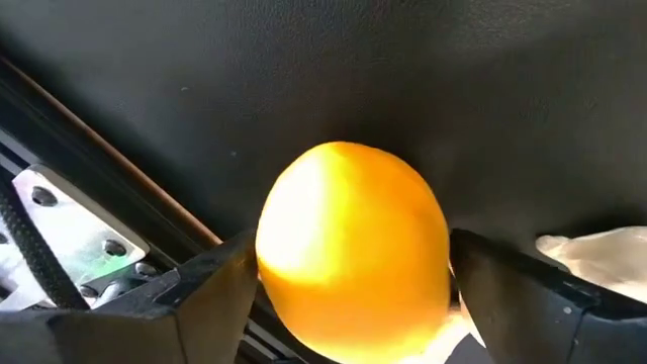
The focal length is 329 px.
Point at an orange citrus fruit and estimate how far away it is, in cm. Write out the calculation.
Location: (351, 248)
Edges: (257, 253), (449, 251)
Size in pixels = sqrt((449 - 257)^2 + (253 - 251)^2) = 192 px
Real size ≈ 5.5 cm
Depth = focal length * real size / size in pixels = 329 * 5.5 / 192 = 9.4 cm
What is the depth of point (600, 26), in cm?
8.3
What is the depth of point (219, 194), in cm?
14.2
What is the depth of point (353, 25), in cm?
9.3
